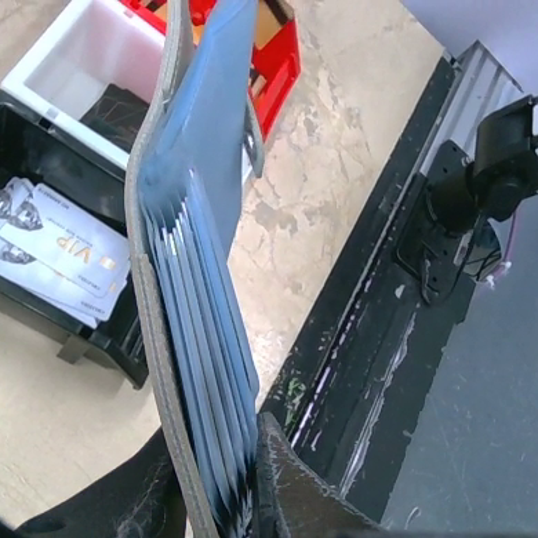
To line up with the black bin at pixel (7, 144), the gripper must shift left.
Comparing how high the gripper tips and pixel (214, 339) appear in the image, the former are lower.
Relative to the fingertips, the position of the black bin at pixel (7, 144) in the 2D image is higher.
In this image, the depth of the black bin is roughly 37.4cm.
